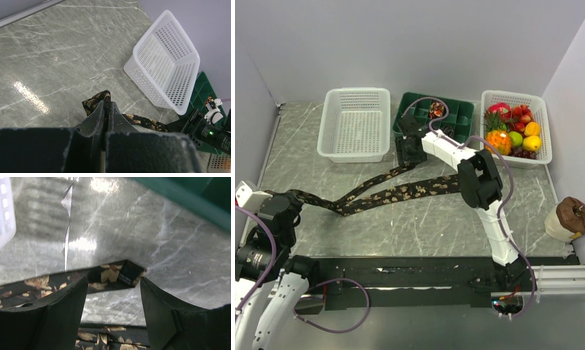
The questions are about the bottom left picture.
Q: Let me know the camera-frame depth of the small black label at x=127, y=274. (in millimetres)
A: Close to 152mm.
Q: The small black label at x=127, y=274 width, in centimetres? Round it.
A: About 2cm across.
